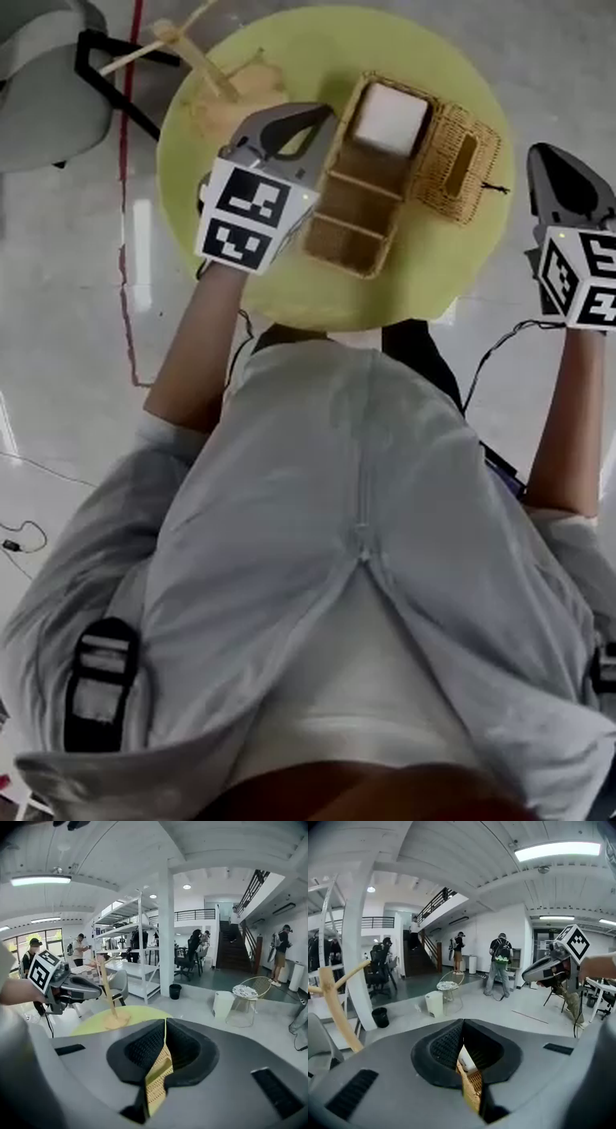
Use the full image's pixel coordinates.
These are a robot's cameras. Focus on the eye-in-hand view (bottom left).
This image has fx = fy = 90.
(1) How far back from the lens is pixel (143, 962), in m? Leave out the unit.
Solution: 1.48
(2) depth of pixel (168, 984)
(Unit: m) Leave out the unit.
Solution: 1.83
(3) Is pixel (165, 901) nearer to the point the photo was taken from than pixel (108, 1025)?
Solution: No
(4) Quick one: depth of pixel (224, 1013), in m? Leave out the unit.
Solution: 1.11
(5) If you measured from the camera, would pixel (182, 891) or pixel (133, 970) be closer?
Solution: pixel (133, 970)
